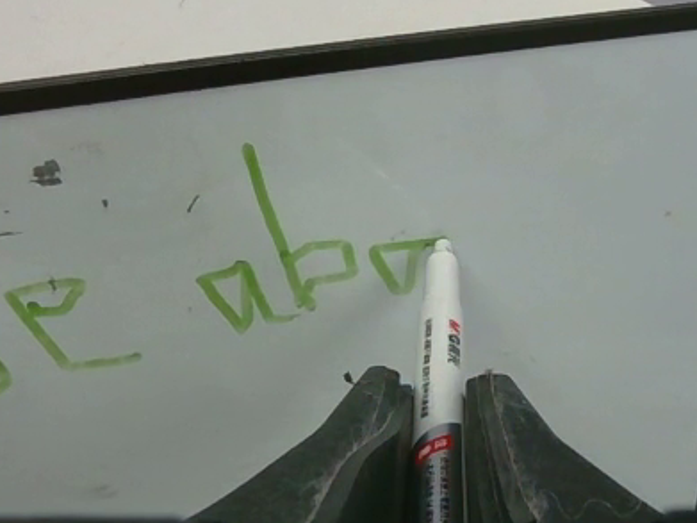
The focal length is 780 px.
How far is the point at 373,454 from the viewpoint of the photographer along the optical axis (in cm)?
9.6

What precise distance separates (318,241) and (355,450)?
9.9cm

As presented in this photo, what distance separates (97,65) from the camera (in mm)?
466

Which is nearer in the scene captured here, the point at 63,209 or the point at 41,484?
the point at 63,209

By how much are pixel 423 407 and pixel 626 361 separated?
0.112 meters

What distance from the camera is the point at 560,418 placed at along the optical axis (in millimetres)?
227

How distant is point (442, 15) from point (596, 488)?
437 millimetres

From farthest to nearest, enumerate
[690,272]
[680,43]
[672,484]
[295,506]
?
[672,484], [690,272], [680,43], [295,506]

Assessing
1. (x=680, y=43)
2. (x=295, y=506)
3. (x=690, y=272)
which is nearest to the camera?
(x=295, y=506)

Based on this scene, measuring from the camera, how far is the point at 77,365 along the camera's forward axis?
0.200 m

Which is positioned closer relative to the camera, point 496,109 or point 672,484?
point 496,109

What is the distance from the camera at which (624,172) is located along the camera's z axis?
0.190 metres

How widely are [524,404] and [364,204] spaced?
8.3 cm

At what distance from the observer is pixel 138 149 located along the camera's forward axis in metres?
0.176

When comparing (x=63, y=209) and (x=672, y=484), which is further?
(x=672, y=484)

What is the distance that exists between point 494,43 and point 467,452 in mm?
97

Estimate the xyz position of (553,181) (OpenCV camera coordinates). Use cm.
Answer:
(5.2, -2.0, 19.0)

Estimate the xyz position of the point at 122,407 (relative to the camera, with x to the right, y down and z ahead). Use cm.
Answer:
(-5.8, 3.8, 20.9)

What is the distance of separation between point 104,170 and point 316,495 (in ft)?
0.376

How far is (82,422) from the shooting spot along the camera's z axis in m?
0.209

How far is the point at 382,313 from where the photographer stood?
0.205m

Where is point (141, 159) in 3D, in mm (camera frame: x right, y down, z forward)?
(-44, -22, 177)

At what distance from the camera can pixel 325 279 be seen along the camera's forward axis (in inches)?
7.80
